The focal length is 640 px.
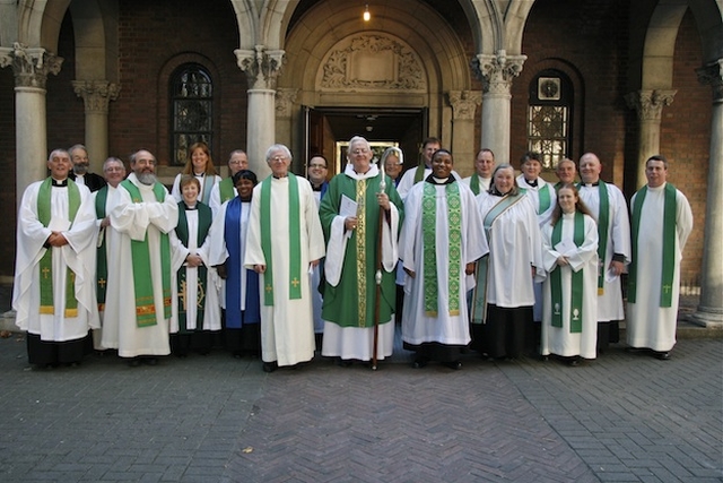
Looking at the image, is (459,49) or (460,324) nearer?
(460,324)

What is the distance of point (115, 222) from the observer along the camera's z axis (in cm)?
661

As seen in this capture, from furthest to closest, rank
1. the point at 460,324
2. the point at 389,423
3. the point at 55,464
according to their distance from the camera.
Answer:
the point at 460,324, the point at 389,423, the point at 55,464

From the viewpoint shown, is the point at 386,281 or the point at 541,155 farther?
the point at 541,155

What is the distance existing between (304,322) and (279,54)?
4154 millimetres

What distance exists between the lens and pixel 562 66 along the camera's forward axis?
12.5 meters

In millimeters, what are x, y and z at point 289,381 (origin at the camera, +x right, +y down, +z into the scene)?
(-697, 1362, 6230)

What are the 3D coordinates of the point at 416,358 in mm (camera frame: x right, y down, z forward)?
(585, 1242, 6844)

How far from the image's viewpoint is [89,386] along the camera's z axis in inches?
239

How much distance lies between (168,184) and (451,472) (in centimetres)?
949

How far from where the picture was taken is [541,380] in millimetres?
6355

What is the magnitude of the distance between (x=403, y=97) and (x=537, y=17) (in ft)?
9.89

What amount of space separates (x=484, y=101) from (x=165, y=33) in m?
6.50

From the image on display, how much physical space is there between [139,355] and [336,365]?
2.10 metres

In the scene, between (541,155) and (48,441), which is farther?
(541,155)

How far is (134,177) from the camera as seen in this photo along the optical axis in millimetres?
6922

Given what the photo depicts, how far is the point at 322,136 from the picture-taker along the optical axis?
12.4 meters

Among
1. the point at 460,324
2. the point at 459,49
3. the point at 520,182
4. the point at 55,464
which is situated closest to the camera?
the point at 55,464

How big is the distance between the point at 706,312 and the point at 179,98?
9.84 m

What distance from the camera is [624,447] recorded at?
4688 mm

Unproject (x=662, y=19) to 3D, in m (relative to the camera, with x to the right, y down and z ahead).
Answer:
(5.41, -3.98, 11.52)

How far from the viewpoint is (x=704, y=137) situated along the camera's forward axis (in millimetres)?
12586

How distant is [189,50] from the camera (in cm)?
1216
